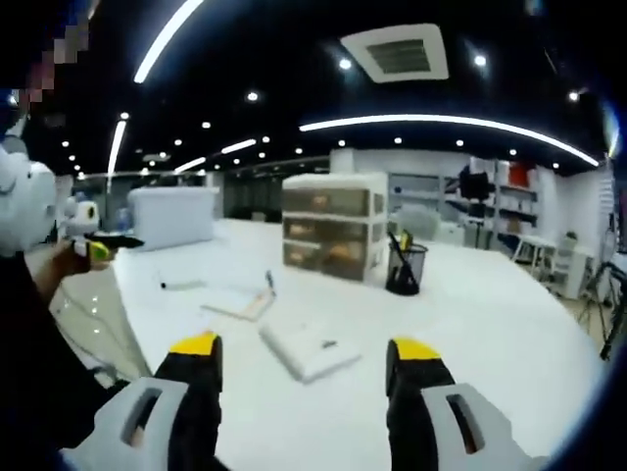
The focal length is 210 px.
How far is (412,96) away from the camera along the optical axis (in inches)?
90.32

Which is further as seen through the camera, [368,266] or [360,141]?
[360,141]

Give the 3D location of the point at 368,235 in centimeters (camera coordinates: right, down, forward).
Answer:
(12.4, -1.7, 41.6)

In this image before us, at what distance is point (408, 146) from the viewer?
4.475 metres

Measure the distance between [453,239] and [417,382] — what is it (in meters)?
2.785

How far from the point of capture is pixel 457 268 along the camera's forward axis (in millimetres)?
555

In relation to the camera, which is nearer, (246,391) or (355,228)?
(246,391)

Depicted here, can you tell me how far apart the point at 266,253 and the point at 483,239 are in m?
5.030

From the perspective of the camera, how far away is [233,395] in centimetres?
15.3

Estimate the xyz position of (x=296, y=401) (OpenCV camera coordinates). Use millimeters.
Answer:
(-12, 151, 156)

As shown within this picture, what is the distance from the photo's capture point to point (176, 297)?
33.5 cm

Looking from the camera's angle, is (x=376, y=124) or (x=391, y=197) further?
(x=391, y=197)

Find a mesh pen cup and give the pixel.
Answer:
(406, 268)

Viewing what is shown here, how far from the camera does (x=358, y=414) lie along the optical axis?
0.138 metres

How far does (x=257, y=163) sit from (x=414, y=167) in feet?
14.721

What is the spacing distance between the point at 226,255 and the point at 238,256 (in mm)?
45

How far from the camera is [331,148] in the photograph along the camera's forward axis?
5.275 m

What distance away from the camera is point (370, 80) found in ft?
7.062
